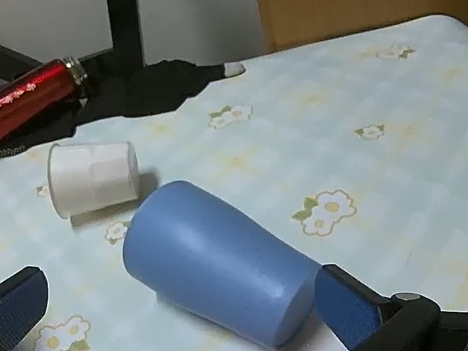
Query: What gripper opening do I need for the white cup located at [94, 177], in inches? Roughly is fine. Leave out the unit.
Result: 3
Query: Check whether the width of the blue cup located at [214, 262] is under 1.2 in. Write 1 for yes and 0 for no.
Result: 0
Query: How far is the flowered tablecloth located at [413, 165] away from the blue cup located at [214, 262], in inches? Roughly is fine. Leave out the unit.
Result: 7
